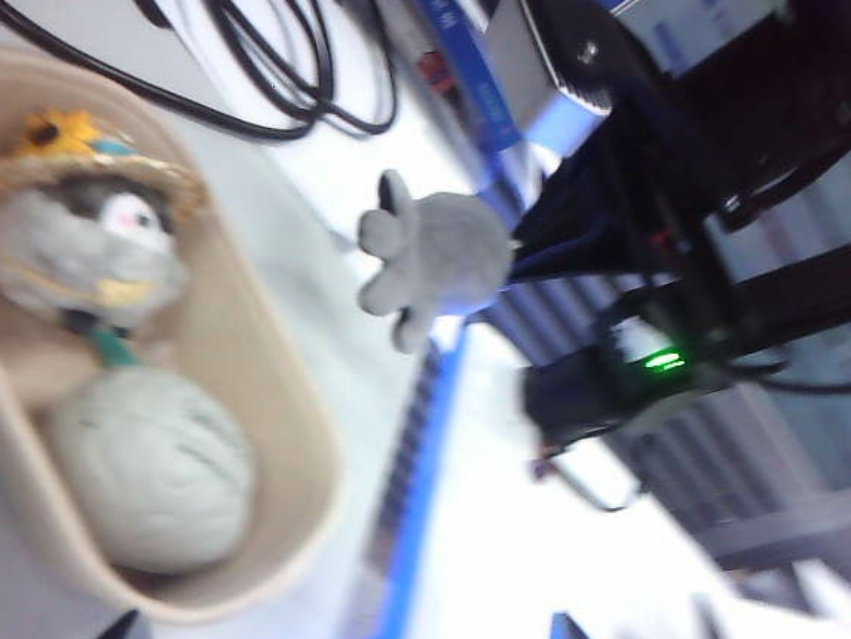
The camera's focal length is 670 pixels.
With the camera turning rightward, would whatever is at the centre of the current view leave the shot later or earlier than the foam brain ball? Answer in JSON. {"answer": "later"}
Splitting the image down the middle, would the right piece hold less or more of the hatted plush toy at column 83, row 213 than the left piece? Answer in JSON. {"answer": "less"}
If the camera turned away from the hatted plush toy by mistake, from which edge of the view would the hatted plush toy leave, right or left? Answer in JSON. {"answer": "left"}
To tow the foam brain ball closer to the centre of the photo, which side of it should the rope be tied to, left or right? Answer in JSON. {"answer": "right"}
Suppose the image is rotated 180 degrees. Which of the foam brain ball or the hatted plush toy would end up nearer the top edge? Answer in JSON. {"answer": "the foam brain ball"}
